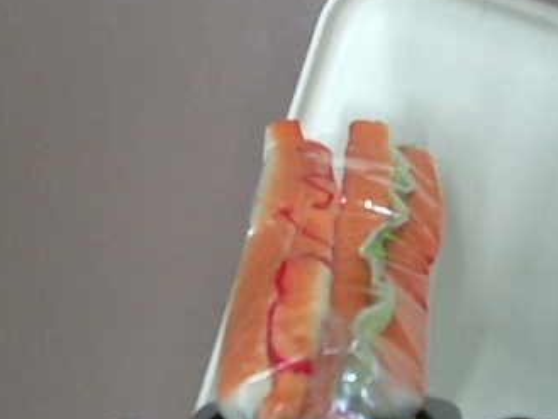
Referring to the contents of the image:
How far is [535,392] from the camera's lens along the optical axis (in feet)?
0.909

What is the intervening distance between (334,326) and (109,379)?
0.776 ft

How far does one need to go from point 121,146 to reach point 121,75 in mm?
32

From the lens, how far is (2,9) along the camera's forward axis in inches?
12.10

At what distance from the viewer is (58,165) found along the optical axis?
318mm

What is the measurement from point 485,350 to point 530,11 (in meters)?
0.145

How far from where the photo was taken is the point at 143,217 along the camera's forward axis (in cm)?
31.3

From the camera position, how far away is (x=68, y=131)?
0.313 meters

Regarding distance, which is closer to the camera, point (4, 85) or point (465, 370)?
point (465, 370)

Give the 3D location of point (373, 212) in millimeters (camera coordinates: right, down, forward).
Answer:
(22, 1, 149)

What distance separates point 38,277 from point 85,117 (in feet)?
0.267

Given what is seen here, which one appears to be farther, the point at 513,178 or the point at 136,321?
the point at 136,321

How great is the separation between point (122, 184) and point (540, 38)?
0.194 metres

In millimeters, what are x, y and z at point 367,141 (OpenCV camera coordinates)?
(24, -18, 174)

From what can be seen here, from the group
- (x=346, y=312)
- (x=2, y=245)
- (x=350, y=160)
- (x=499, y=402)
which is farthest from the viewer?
(x=2, y=245)

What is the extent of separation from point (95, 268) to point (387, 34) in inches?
6.85

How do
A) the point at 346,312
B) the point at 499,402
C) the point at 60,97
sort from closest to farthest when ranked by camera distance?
the point at 346,312 < the point at 499,402 < the point at 60,97

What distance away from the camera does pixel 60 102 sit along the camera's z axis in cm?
31.0

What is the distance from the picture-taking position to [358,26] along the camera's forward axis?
10.35 inches

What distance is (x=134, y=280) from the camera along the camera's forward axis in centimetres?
32.2

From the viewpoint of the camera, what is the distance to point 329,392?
0.118m

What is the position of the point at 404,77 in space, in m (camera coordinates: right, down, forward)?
(0.052, -0.055, 0.262)

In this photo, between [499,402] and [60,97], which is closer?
[499,402]
